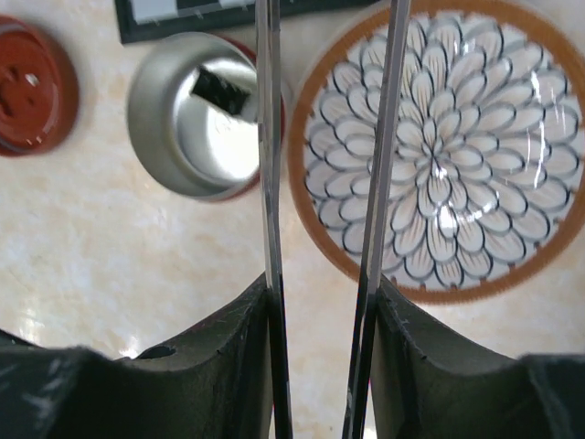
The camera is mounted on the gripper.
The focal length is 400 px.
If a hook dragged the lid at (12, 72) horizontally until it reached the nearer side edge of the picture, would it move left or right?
left
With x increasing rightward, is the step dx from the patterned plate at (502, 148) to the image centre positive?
no
